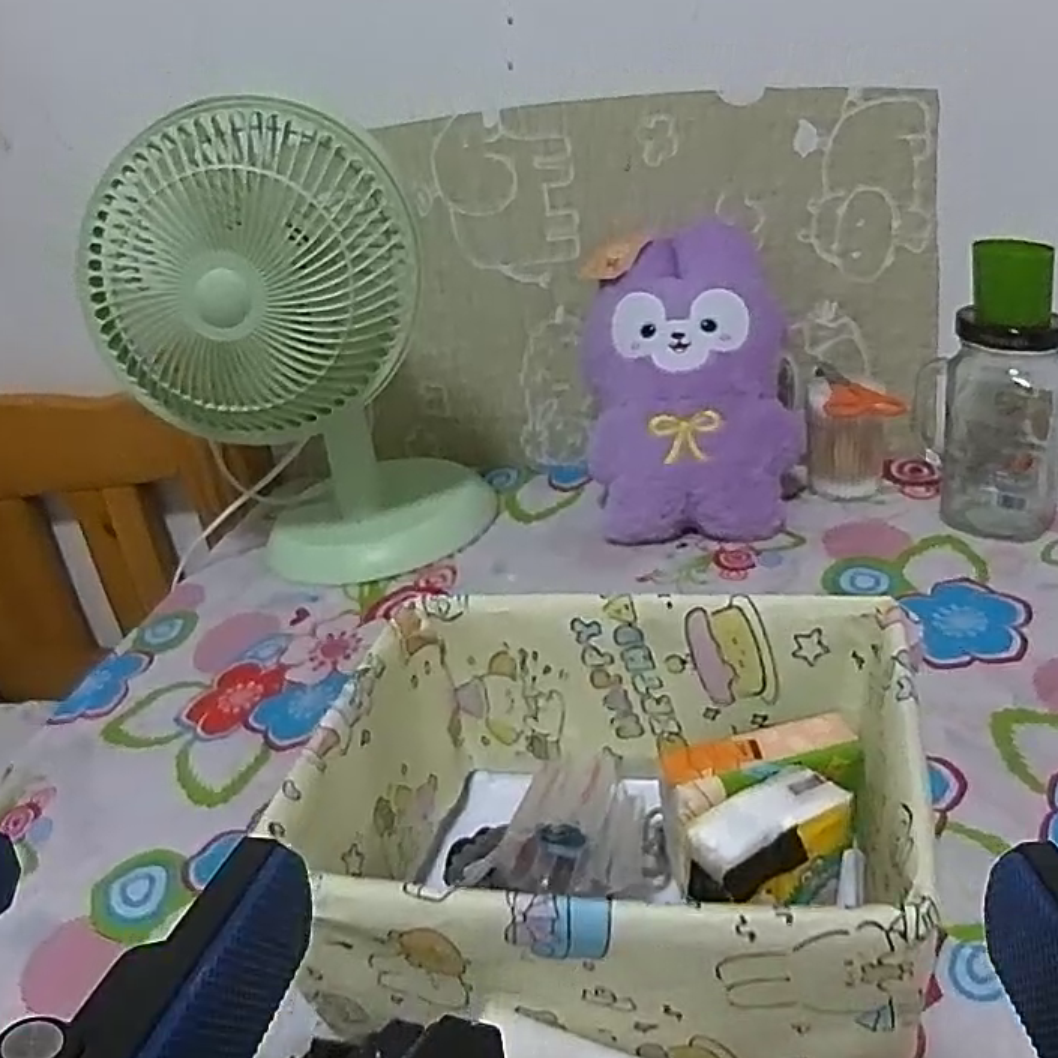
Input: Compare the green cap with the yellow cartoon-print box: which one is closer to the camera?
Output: the yellow cartoon-print box
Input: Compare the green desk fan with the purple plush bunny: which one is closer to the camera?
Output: the green desk fan
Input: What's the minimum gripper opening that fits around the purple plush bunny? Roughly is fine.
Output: 121 mm
